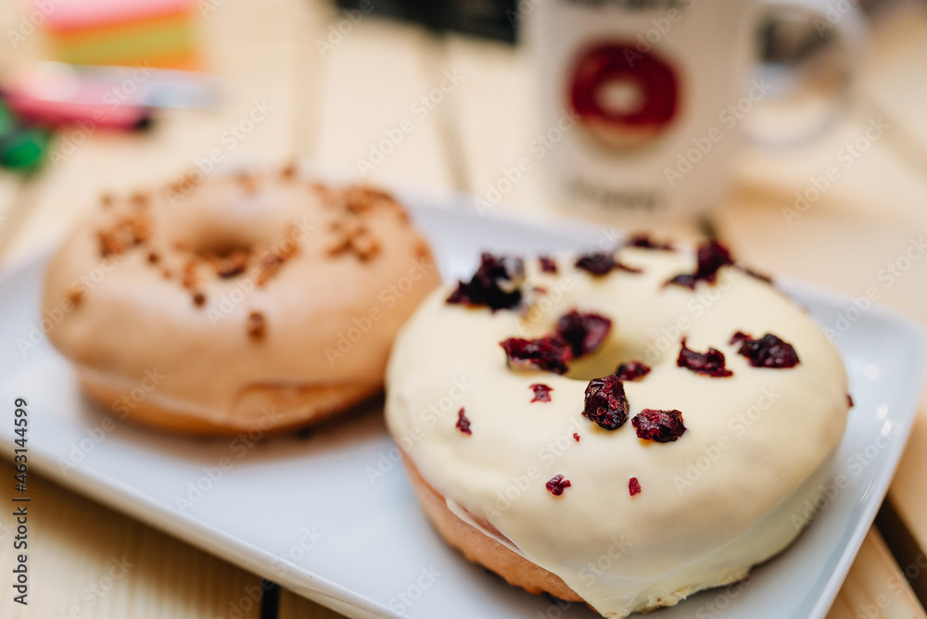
[request] What's the grasp width for the dried cranberry piece at pixel <492, 284>? Measure in inches.
[reply] 0.4
[request] length the dried cranberry piece at pixel <492, 284> please
Measure in inches.
[reply] 0.6
[request] Distance of the dried cranberry piece at pixel <492, 284> from the lens? Measure in inches.
[reply] 8.6
